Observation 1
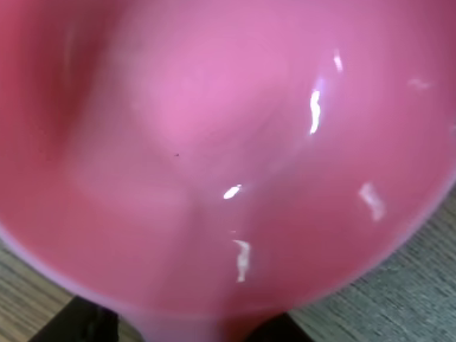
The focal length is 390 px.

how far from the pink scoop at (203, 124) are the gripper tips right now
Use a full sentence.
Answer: Measured at the fingertips, my distance to the pink scoop at (203, 124) is 0.044 metres.
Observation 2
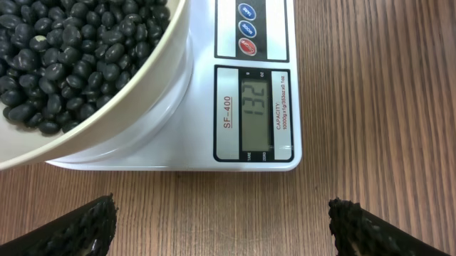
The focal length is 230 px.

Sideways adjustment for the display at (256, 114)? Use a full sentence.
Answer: For the fingers to line up with the display at (256, 114), the hand should shift 0.020 metres to the right.
